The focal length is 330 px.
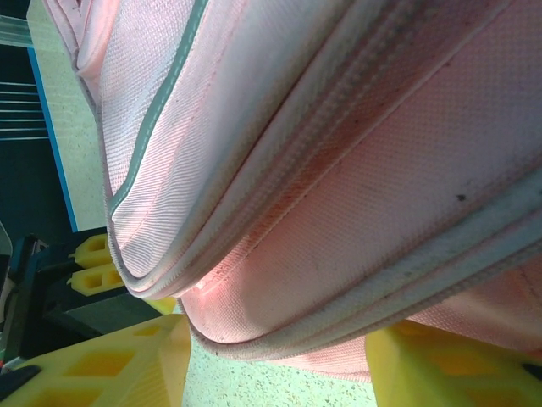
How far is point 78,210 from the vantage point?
1.985 feet

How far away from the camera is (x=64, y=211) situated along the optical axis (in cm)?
69.0

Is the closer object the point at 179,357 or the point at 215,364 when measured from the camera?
the point at 179,357

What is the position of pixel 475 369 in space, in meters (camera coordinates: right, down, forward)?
(0.039, 0.031, 0.063)

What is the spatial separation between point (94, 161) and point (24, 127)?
11.64 inches

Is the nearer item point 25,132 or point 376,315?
point 376,315

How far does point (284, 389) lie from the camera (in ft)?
0.907

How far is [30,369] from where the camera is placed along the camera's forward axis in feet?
0.205

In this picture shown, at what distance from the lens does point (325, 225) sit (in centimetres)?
8.0

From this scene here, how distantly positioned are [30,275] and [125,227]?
0.098 metres

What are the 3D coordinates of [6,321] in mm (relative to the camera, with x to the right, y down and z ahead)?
(-138, 60, 171)

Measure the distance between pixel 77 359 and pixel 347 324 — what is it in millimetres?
58

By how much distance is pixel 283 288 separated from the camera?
0.293ft

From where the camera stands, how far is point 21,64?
67.0 centimetres

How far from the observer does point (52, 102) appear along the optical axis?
1.946ft

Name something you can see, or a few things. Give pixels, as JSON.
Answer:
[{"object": "backpack", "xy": [339, 170]}]

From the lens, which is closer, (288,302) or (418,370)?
(418,370)

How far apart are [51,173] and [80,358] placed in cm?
75.1
